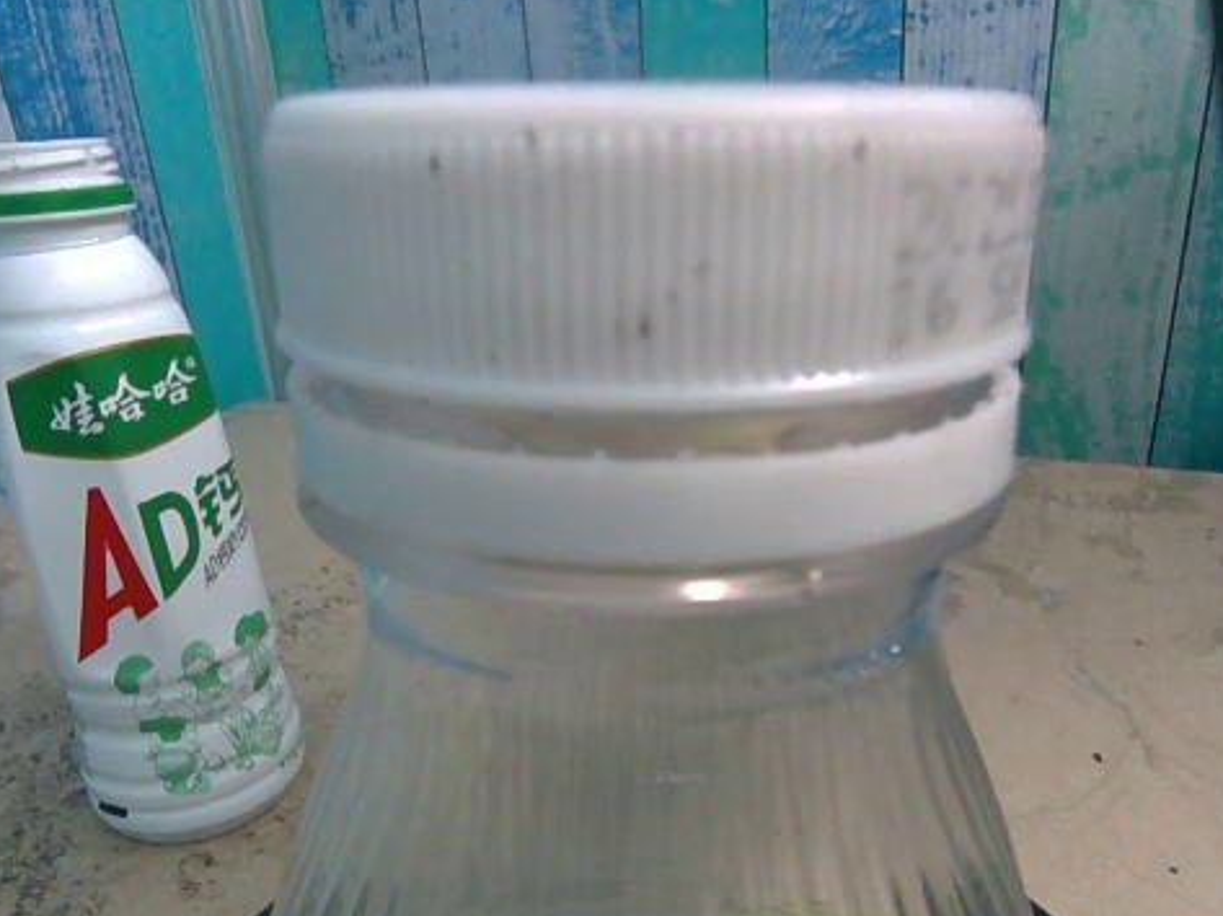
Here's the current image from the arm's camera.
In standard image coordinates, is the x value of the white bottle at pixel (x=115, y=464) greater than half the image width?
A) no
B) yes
A) no
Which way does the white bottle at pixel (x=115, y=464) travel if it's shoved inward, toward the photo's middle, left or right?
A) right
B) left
A) right
